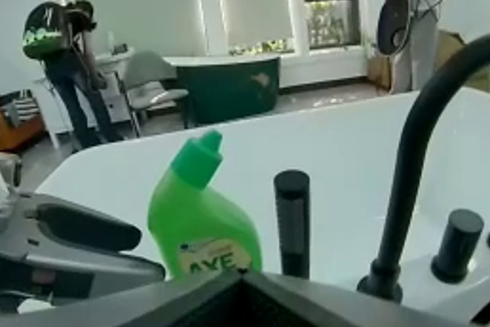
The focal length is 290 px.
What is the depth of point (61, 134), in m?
2.810
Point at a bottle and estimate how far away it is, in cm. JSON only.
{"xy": [202, 221], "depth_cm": 20.2}
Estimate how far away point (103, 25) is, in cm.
288.7
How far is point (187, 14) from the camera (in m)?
2.960
